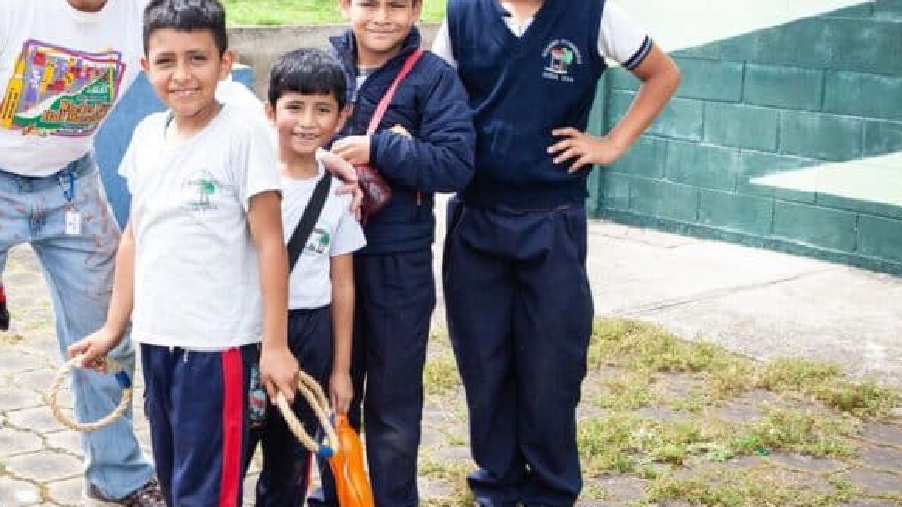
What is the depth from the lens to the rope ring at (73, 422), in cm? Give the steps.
Edges: (43, 398), (133, 398)
True span across the view ≈ 22.4 cm
Apparent span = 133 − 43 = 90 px
Focal length ≈ 1360 px
Depth = focal length × true span / apparent span = 1360 × 22.4 / 90 = 338.5 cm
